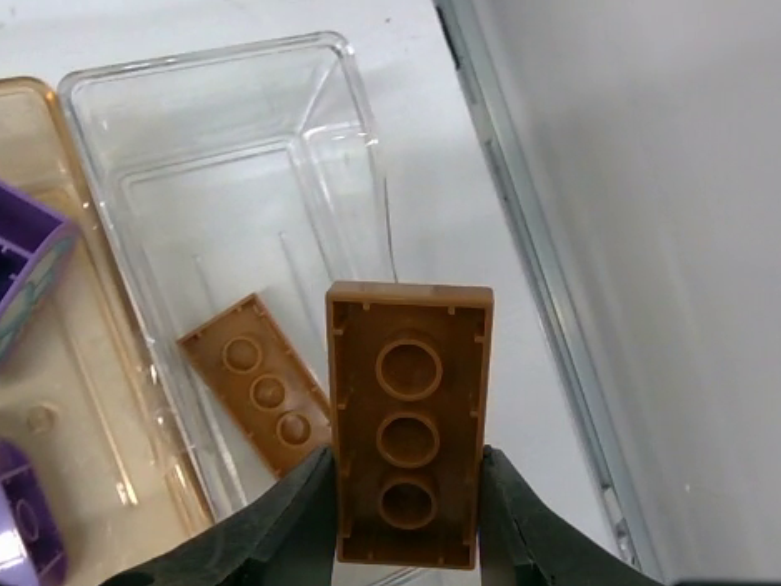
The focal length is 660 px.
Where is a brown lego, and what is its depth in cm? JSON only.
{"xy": [408, 343], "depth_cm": 12.3}
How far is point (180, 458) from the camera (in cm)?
23.0
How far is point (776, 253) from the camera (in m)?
0.224
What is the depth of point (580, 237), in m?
0.312
